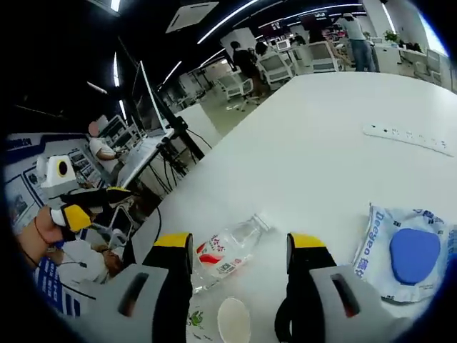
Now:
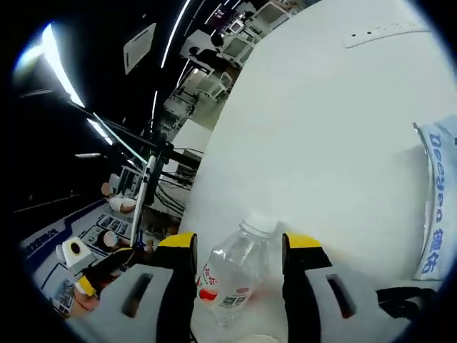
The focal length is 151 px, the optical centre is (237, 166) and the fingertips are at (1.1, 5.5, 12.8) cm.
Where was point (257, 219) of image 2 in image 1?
[264, 215]
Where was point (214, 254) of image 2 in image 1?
[224, 230]
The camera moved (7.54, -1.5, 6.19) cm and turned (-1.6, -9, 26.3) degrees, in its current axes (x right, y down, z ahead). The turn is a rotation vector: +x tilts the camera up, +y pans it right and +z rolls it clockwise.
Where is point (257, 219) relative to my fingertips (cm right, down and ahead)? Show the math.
Same point in image 1: (264, 215)
Lens distortion: small
Without the rotation = (264, 215) rotated by (1.6, 9, -26.3) degrees = (308, 190)
Disparity in x = 308 - 257 = 51 px
Pixels from centre = 308 - 237 = 71 px
Depth = (focal length × move right - pixels from centre × move ahead) / disparity = (151 × 7.54 - 71 × 6.19) / 51 = (1138.54 - 439.49) / 51 = 699.05 / 51 = 13.7 cm
Right of the camera ≈ 2.0 cm
Down from the camera ≈ 5.1 cm
Offset = (right, down, depth) - fingertips = (2.0, 5.1, 13.7) - (1.1, 5.5, 12.8) = (0.9, -0.4, 0.9) cm
Between the fingers? maybe
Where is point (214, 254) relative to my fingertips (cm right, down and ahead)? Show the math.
Same point in image 1: (224, 230)
Lens distortion: too large to triangulate
Depth by eye ≈ 13.3 cm
Right of the camera ≈ -2.3 cm
Down from the camera ≈ 9.0 cm
Offset = (right, down, depth) - fingertips = (-2.3, 9.0, 13.3) - (1.1, 5.5, 12.8) = (-3.4, 3.5, 0.5) cm
Between the fingers? no
